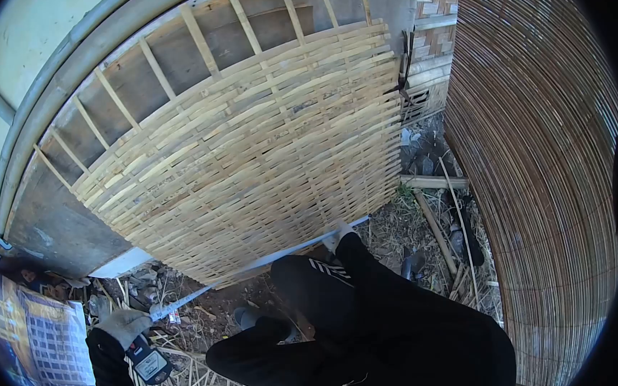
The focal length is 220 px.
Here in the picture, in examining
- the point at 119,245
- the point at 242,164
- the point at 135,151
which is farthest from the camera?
the point at 119,245

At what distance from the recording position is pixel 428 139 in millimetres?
1116

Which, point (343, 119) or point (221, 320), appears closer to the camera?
point (343, 119)

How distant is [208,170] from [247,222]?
0.24 meters

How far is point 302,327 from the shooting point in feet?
2.66

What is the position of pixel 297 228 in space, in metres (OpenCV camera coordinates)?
(-0.040, 0.132, 0.820)

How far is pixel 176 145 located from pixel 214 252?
1.441ft

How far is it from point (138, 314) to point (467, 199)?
136.6 centimetres

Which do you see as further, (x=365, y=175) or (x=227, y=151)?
(x=365, y=175)

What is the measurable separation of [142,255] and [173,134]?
93.2 cm

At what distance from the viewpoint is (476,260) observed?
850 mm

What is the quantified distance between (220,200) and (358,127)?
0.46m

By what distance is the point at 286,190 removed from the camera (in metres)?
0.67

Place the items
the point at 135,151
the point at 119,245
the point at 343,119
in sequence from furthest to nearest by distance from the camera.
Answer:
the point at 119,245 → the point at 343,119 → the point at 135,151

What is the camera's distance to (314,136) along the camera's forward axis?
59.3 cm

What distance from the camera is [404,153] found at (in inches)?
42.22

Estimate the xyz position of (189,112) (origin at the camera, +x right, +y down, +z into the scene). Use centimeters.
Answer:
(-25.3, -17.2, 39.8)

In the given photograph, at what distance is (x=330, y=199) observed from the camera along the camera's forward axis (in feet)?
2.61

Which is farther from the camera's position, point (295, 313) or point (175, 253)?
point (295, 313)

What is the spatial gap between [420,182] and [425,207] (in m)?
0.12

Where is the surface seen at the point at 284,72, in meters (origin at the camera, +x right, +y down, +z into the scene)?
(-0.052, -0.270, 0.441)

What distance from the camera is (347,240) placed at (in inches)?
24.72

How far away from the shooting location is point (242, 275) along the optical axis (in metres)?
0.91
